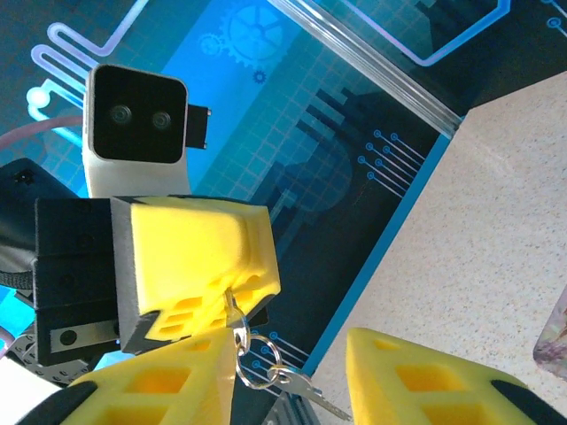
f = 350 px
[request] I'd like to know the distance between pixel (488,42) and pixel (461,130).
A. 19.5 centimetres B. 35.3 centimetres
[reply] A
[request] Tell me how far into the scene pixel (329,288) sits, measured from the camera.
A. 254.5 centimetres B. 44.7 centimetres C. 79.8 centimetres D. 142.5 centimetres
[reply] C
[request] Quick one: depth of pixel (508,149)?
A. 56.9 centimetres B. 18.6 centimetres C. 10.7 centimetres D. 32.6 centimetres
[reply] A
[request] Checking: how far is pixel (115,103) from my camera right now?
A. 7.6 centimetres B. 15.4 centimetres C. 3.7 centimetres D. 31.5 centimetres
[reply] B
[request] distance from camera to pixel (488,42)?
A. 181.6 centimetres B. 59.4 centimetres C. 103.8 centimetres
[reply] B
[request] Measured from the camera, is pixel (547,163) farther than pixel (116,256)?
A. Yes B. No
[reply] A
